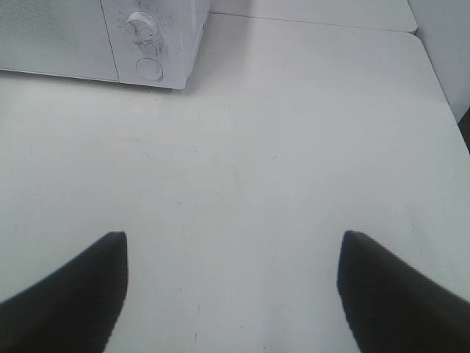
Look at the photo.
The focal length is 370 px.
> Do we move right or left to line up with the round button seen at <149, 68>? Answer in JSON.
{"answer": "left"}
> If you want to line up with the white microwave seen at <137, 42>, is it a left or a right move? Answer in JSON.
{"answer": "left"}
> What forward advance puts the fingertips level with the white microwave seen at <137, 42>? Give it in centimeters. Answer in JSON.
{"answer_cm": 36.9}
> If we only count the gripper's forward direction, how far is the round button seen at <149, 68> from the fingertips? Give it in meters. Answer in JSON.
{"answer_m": 0.407}
